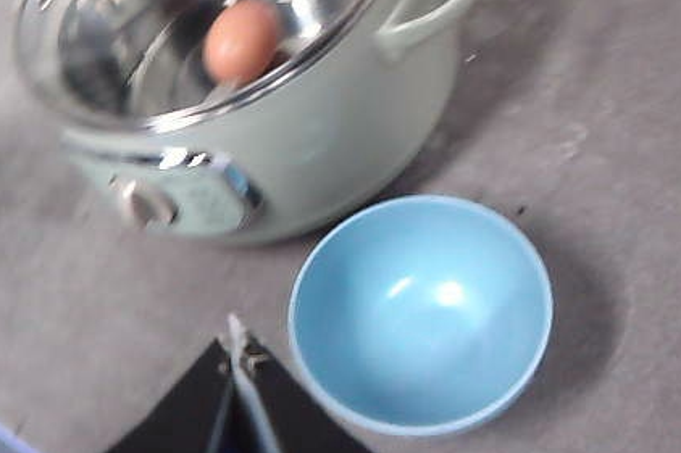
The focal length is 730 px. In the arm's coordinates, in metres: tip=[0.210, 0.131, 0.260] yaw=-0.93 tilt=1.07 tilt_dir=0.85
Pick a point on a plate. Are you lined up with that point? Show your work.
Plate: pixel (418, 310)
Where the gripper would land if lowered straight down: below the image
Error right in the image ≈ 0.017 m
Error up in the image ≈ 0.131 m
Image right, in the arm's axes = (cos(yaw), sin(yaw)) = (cos(-0.93), sin(-0.93)) = (0.598, -0.802)
Image up, in the arm's axes = (-sin(yaw), cos(yaw)) = (0.802, 0.598)
Move = error right × image right + error up × image up = 0.017 × (0.598, -0.802) + 0.131 × (0.802, 0.598) = (0.115, 0.065) m
Target = tip + move = (0.210, 0.131) + (0.115, 0.065) = (0.325, 0.196) m
Distance to move = √(0.115² + 0.065²) = 0.132 m
Lined up (within 0.02 m)? 0.132 ≥ 0.02, so no
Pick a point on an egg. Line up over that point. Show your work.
Egg: pixel (244, 42)
Where the gripper would land if lowered straight down: below the image
Error right in the image ≈ -0.053 m
Error up in the image ≈ 0.289 m
Image right, in the arm's axes = (cos(yaw), sin(yaw)) = (cos(-0.93), sin(-0.93)) = (0.598, -0.802)
Image up, in the arm's axes = (-sin(yaw), cos(yaw)) = (0.802, 0.598)
Move = error right × image right + error up × image up = -0.053 × (0.598, -0.802) + 0.289 × (0.802, 0.598) = (0.200, 0.215) m
Target = tip + move = (0.210, 0.131) + (0.200, 0.215) = (0.410, 0.346) m
Distance to move = √(0.200² + 0.215²) = 0.294 m
Lined up already (within 0.02 m)? 0.294 ≥ 0.02, so no
